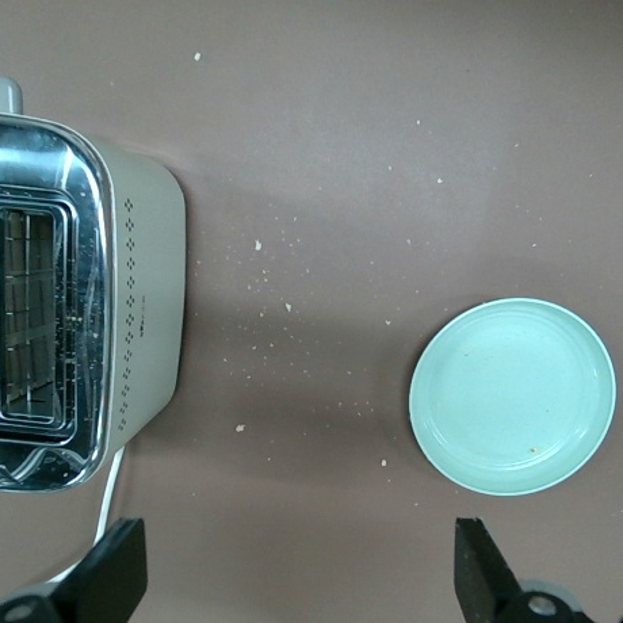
Should a person facing the camera turn right to look at the toaster?
yes
Cropping away the half of the image with the crumb-dotted blue plate at (512,398), which half would be kept, left or right?
left
